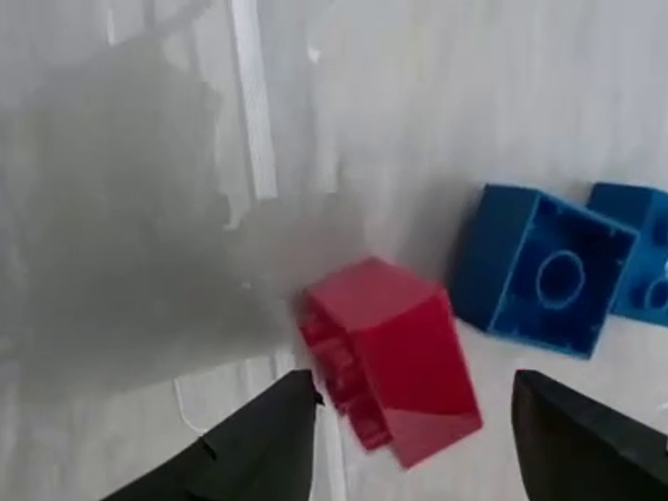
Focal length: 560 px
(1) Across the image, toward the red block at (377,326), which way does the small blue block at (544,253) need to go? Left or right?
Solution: left
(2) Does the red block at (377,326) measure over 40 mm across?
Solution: no
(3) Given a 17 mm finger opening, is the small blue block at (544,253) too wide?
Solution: yes
